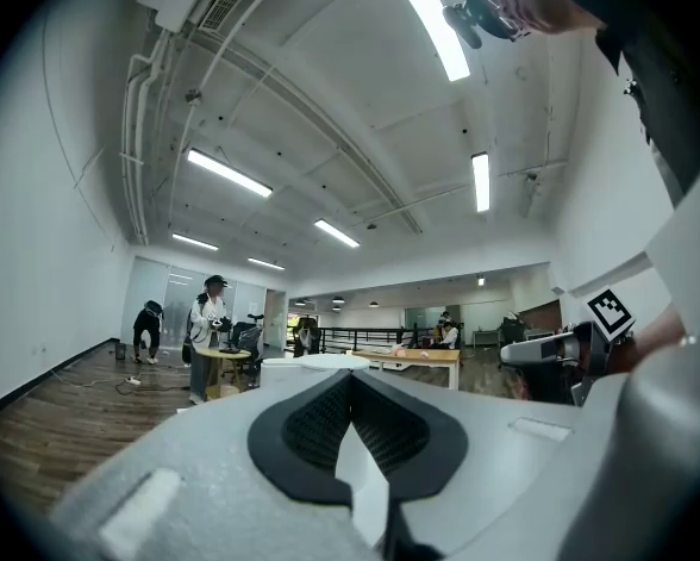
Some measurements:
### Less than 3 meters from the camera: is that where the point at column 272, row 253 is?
nope

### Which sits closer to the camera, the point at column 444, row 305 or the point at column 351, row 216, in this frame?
the point at column 351, row 216

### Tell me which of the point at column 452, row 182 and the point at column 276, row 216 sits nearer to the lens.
the point at column 452, row 182

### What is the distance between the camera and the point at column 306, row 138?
2.00 meters

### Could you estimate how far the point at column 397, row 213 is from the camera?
3.37 meters

